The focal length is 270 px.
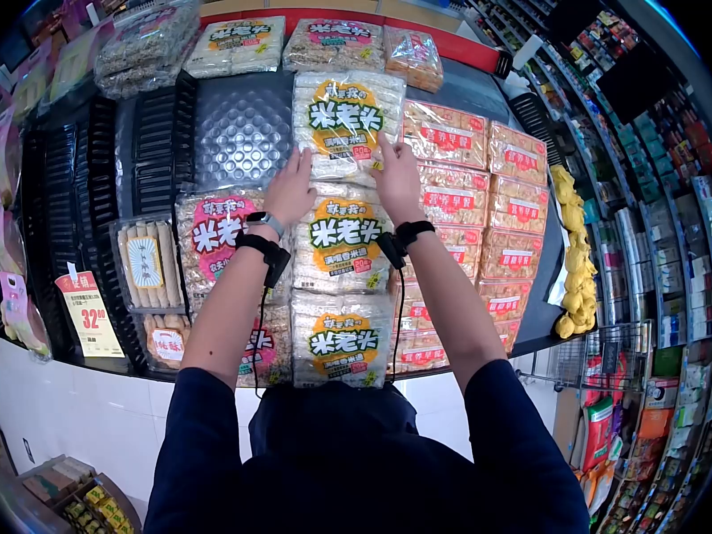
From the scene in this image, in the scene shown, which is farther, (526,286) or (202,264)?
(526,286)

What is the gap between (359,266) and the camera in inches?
23.40

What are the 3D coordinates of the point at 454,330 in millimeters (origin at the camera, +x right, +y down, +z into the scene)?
(142, 91, 368)

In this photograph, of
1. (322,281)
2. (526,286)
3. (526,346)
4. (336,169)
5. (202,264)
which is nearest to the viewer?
(202,264)

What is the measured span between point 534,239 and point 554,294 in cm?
33.2

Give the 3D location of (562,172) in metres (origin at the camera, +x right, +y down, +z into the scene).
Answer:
(0.818, -0.383, 0.808)

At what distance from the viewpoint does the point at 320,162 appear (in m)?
0.51

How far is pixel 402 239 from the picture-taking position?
1.509ft

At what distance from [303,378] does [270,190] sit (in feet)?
1.36

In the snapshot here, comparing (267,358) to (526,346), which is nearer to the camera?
(267,358)

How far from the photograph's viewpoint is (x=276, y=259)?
1.372 feet

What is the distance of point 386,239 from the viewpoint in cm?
48.3

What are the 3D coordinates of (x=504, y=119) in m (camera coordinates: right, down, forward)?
(0.409, -0.409, 0.592)

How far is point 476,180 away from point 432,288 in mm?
340

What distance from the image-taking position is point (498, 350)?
0.33 metres

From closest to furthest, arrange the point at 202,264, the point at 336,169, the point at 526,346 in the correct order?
the point at 202,264, the point at 336,169, the point at 526,346

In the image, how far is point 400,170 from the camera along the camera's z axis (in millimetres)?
467

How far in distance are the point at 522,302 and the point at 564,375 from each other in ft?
3.20

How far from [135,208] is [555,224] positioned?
125.6cm

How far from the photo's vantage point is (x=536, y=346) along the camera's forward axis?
963mm

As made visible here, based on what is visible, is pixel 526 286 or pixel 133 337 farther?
pixel 526 286

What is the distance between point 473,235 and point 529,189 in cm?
22.6

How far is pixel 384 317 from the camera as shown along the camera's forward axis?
59.1cm
